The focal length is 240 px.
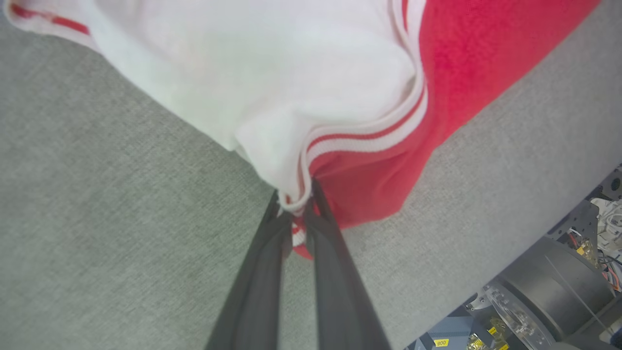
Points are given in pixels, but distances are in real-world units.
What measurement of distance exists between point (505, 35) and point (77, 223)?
21.6 cm

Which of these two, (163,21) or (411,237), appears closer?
(163,21)

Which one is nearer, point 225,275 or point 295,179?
point 295,179

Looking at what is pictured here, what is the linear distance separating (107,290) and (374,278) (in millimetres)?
141

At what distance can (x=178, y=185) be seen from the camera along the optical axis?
0.106 m

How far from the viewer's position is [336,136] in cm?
9.6

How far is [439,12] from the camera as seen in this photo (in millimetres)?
99

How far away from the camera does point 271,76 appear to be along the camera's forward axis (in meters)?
0.095

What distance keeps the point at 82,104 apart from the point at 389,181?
13.8 centimetres

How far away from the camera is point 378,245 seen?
0.131m

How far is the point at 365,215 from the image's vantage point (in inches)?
4.67

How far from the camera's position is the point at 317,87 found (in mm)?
95

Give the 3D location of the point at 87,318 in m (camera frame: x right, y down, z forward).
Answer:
(-0.118, 0.081, 0.116)

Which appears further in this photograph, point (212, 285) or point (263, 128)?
point (212, 285)

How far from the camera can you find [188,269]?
116 mm

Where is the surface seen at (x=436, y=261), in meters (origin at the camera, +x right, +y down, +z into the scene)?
(0.074, 0.057, 0.140)

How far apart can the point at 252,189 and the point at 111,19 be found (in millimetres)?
85

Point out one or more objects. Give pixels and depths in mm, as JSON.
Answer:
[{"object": "white striped sleeve", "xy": [291, 73], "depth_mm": 95}]
